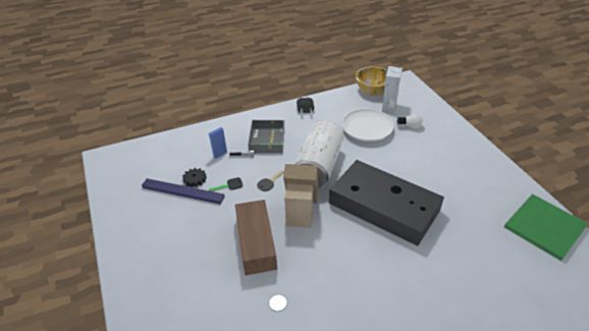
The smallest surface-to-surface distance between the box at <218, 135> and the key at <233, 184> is 6.6 cm.
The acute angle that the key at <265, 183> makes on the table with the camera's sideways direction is 47 deg.
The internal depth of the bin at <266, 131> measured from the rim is 2.0 cm.
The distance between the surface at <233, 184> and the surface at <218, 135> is 9.8 cm.
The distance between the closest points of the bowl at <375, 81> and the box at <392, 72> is 0.7 cm.
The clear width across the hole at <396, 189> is 2.0 cm.
